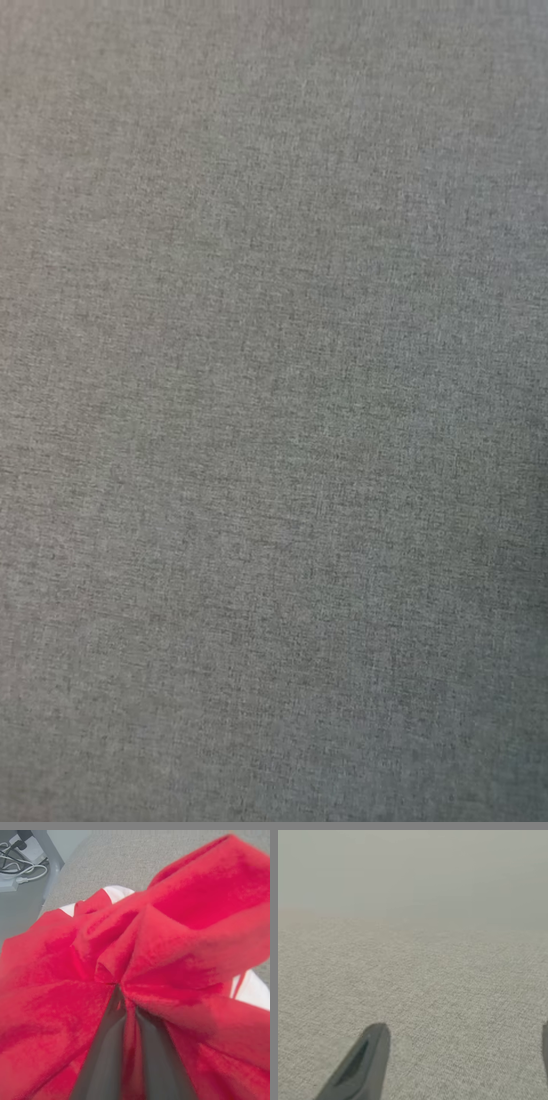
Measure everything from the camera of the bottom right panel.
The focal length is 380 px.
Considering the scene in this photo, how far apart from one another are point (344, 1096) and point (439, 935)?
0.256 meters

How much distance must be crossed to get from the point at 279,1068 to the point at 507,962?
0.151 m

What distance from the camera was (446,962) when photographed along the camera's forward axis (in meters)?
0.263

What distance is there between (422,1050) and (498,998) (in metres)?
0.056

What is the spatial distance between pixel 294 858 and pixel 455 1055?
73.3cm

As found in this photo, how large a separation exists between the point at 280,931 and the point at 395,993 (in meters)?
0.203

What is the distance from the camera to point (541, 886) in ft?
1.764

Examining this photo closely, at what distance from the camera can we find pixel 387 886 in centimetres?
70.2

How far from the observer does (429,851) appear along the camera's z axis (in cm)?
61.7

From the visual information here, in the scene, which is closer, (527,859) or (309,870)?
(527,859)

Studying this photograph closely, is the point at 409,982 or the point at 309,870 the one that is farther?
the point at 309,870

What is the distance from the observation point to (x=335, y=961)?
290 mm

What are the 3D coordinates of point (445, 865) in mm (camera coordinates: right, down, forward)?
(52, -160, 612)

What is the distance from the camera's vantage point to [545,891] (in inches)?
21.15

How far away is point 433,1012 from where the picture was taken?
0.671 ft

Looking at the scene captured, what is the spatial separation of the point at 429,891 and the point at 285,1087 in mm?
521

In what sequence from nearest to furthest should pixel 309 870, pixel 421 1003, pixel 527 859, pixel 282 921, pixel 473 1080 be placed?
pixel 473 1080, pixel 421 1003, pixel 282 921, pixel 527 859, pixel 309 870

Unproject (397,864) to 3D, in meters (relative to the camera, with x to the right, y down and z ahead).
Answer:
(-0.025, -0.174, 0.665)

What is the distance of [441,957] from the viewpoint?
272 mm

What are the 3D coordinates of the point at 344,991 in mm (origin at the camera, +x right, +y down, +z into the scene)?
(-42, 17, 244)

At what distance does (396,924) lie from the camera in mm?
372

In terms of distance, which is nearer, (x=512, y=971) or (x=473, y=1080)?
(x=473, y=1080)

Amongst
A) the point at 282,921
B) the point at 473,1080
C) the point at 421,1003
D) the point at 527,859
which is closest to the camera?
the point at 473,1080
